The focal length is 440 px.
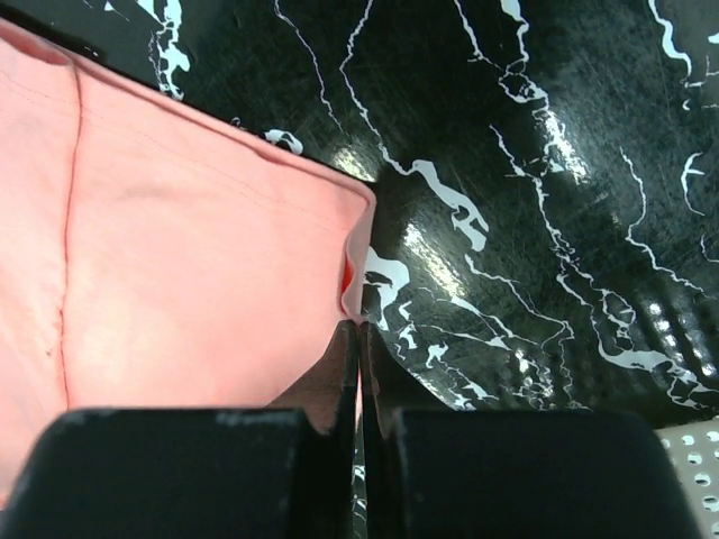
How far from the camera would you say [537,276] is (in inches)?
8.12

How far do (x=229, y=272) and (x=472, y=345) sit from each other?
0.461 ft

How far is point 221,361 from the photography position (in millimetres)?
297

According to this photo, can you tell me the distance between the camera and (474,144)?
17.6 cm

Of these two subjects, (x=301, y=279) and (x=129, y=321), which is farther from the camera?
(x=129, y=321)

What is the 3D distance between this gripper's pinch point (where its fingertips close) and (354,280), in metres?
0.07

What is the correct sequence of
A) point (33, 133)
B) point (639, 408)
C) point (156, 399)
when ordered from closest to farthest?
point (33, 133) → point (639, 408) → point (156, 399)

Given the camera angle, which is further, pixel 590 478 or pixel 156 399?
pixel 156 399

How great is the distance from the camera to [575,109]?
0.16 metres

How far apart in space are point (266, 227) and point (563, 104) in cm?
14.2

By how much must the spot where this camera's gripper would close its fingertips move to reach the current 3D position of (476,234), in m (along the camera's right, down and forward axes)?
(0.053, -0.038, 0.051)

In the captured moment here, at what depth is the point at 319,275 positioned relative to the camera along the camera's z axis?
0.23 metres

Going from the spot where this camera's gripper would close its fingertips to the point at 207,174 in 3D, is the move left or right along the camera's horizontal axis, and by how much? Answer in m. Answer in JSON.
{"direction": "left", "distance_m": 0.073}

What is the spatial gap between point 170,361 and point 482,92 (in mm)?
266

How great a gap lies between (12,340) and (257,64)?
294 mm

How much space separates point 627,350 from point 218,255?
0.22 metres

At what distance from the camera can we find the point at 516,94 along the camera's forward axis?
16.2cm

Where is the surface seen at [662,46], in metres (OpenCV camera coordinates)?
(0.098, -0.075, 0.143)

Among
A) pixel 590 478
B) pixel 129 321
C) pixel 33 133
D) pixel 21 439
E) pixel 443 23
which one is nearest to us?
pixel 590 478

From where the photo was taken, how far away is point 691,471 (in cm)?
20.9

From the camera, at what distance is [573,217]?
18.5 centimetres

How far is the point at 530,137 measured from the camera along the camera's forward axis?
0.17 m

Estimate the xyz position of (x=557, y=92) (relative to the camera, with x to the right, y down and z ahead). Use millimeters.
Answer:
(70, -66, 158)

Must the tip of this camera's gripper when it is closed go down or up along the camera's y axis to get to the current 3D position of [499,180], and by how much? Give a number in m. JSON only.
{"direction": "up", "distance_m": 0.059}

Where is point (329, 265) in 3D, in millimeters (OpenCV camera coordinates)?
(-18, -5, 228)

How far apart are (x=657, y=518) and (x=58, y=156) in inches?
10.47
